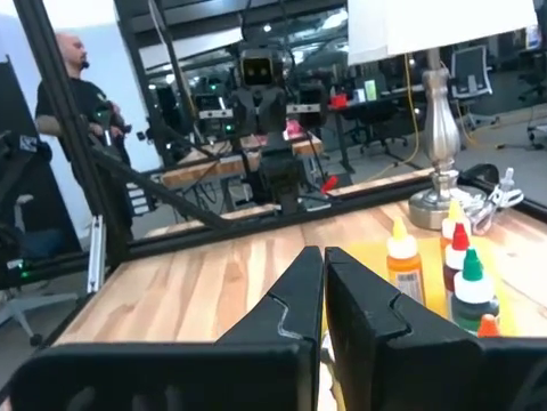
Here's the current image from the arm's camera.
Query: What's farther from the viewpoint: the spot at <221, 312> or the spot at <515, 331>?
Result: the spot at <221, 312>
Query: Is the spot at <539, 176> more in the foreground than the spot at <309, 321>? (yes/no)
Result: no
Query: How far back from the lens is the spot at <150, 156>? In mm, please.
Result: approx. 2539 mm
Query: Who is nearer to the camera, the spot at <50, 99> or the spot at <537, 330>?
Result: the spot at <537, 330>
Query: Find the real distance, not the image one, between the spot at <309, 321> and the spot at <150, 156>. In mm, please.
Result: approx. 2633 mm
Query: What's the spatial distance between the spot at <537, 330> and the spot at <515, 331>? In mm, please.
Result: approx. 19 mm
